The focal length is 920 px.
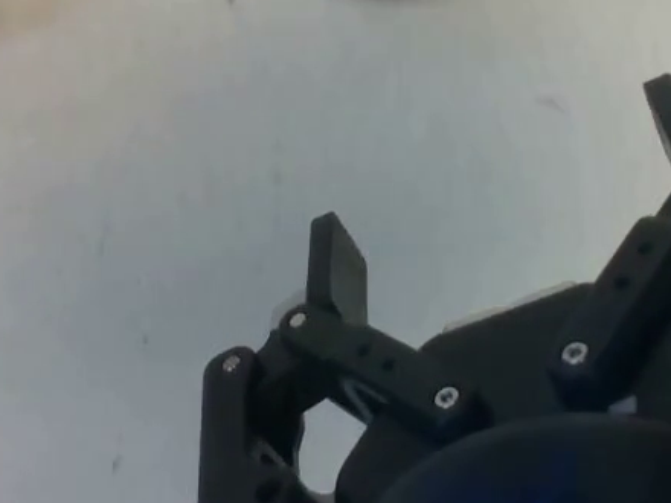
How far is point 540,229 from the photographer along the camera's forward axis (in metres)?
0.465

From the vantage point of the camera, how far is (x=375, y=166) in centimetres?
44.3

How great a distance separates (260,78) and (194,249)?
0.106 m

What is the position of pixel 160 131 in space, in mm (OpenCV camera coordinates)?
(-80, -55, 434)

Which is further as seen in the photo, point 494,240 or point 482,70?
point 494,240

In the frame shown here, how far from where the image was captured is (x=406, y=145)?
43.5 cm

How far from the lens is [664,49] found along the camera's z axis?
0.401 meters

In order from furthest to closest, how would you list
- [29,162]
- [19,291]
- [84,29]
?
1. [19,291]
2. [29,162]
3. [84,29]

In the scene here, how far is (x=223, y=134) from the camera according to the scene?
43.4cm

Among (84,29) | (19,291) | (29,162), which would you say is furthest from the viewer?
(19,291)

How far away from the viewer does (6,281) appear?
1.625 feet

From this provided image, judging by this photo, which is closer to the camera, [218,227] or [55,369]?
[218,227]

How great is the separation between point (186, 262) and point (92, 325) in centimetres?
7.3

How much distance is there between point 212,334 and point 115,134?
13.4cm

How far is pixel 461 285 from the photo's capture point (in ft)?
1.613

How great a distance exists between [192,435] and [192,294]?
0.121 m

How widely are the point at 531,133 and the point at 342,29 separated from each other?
0.330 feet

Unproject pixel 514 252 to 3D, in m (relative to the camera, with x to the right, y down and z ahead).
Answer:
(0.093, 0.000, 0.476)

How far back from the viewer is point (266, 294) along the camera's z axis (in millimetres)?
498

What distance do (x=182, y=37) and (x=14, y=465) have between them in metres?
0.330

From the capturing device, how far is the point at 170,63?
41.2 cm

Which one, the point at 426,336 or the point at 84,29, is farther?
the point at 426,336

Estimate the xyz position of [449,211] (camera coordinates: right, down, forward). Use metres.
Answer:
(0.056, -0.020, 0.460)
